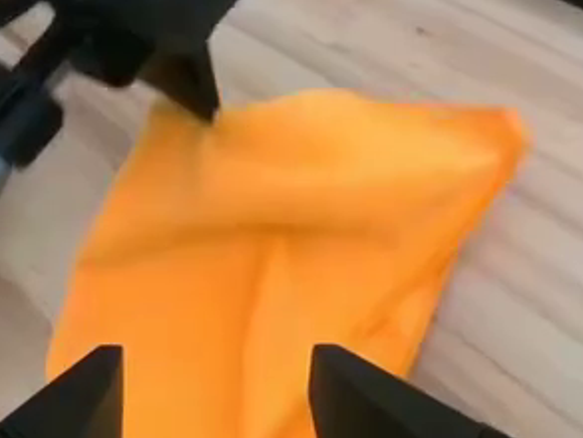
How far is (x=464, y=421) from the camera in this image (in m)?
0.08

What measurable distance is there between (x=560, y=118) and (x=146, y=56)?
0.27 metres

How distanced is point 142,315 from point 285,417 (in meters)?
0.11

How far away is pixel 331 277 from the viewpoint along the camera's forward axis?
38.1cm

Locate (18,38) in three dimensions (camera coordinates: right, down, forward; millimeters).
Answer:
(-235, -157, 534)

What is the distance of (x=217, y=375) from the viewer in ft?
1.22

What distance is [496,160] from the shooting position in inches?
15.02

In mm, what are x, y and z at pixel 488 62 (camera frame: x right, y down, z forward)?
(124, -100, 458)

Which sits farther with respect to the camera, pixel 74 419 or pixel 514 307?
pixel 514 307

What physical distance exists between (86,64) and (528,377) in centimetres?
27.8

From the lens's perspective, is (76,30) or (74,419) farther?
(76,30)

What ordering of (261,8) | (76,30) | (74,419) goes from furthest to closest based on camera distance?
(261,8) > (76,30) > (74,419)

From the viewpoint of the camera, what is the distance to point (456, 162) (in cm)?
37.5

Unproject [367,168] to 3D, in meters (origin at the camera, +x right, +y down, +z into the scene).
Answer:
(0.039, -0.027, 0.371)

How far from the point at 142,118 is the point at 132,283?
0.481 ft

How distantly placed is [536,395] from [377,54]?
0.24 m

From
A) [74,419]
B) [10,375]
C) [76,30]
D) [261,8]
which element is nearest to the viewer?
[74,419]

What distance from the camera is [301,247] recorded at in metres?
0.39

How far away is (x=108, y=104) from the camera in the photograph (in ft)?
1.61

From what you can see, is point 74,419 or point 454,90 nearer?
point 74,419

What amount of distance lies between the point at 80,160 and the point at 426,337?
0.893 feet

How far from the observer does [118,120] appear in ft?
1.58

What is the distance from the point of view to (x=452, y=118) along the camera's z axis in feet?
1.30
